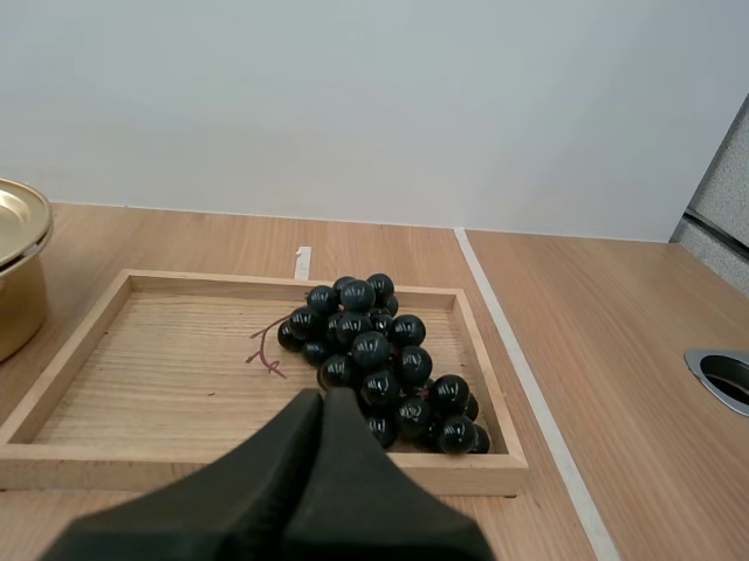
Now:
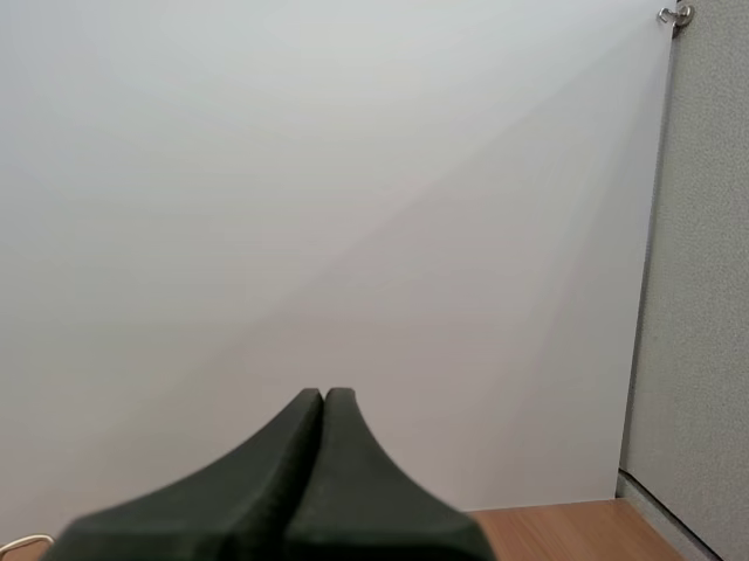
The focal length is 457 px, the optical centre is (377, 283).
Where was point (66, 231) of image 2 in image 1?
out of view
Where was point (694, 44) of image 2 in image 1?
out of view
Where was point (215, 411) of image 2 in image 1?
[183, 35]
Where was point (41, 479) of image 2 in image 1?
out of view
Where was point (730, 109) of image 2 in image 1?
out of view
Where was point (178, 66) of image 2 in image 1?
out of view
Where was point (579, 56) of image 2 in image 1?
out of view
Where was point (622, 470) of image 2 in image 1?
[687, 214]
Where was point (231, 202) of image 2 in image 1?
out of view
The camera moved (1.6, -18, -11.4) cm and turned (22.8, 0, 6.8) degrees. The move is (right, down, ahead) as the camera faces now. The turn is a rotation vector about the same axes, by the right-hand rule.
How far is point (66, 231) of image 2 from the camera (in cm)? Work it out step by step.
In image 1: out of view, so can't triangulate
Depth: about 47.1 cm
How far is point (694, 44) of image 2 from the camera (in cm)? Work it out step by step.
In image 1: out of view, so can't triangulate
Depth: about 49.8 cm
